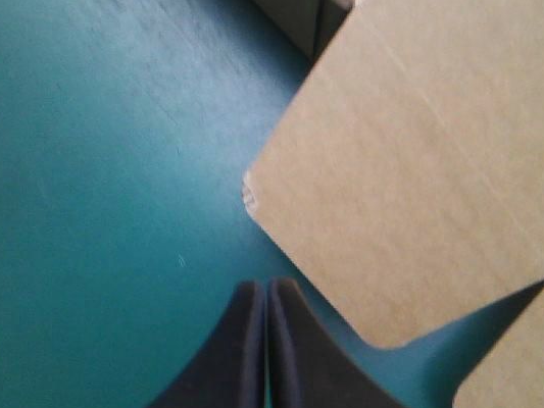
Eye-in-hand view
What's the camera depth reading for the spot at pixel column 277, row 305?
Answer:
10.2 centimetres.
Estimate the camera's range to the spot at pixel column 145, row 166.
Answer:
30.5 centimetres.
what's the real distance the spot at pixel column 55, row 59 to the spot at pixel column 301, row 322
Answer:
28.1 centimetres.
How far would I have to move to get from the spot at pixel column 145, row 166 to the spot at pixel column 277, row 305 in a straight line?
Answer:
22.2 centimetres.
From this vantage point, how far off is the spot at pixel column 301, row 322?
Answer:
9.5 centimetres.
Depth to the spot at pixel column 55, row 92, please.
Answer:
30.9 centimetres.
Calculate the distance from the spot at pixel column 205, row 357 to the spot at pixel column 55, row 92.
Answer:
27.4 centimetres.
